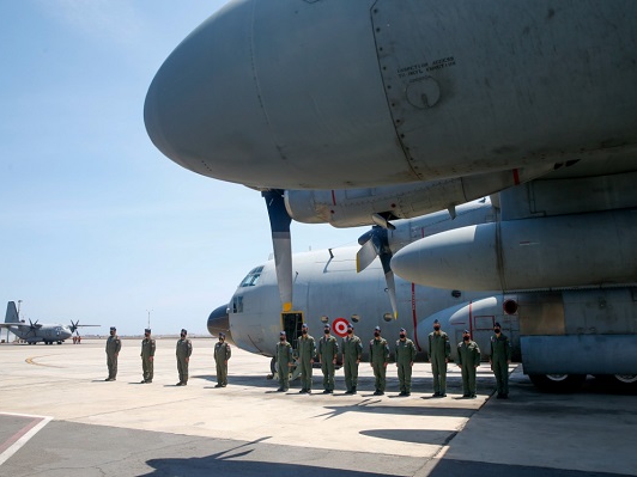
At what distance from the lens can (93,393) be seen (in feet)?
44.0

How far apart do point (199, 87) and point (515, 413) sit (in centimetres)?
774

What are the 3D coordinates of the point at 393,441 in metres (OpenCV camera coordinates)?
(0.97, 2.65, 7.13)

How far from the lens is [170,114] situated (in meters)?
4.74

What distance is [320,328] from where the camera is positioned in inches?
644

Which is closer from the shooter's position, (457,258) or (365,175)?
(365,175)

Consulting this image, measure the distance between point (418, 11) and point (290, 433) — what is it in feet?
19.9

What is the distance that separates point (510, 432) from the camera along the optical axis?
7645mm

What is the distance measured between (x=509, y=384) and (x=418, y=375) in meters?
4.06

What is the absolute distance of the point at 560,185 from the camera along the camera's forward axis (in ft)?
31.8

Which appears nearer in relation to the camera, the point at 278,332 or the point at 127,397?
the point at 127,397

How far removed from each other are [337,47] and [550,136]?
1.64 meters

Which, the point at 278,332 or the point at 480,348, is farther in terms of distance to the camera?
the point at 278,332

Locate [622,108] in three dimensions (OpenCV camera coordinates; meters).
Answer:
(1.96, -0.84, 3.55)

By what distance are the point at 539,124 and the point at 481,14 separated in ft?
2.73

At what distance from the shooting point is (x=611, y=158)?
8399 millimetres

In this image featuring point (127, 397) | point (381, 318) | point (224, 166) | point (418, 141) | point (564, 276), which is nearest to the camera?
point (418, 141)

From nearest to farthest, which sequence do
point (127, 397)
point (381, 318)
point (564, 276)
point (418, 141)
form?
point (418, 141), point (564, 276), point (127, 397), point (381, 318)

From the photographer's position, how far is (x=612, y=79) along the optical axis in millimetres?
3466

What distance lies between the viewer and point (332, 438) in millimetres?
7451

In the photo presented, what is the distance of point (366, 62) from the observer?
13.0ft

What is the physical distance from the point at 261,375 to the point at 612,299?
38.0 feet

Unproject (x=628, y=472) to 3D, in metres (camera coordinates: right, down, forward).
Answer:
(3.10, 2.35, 5.50)
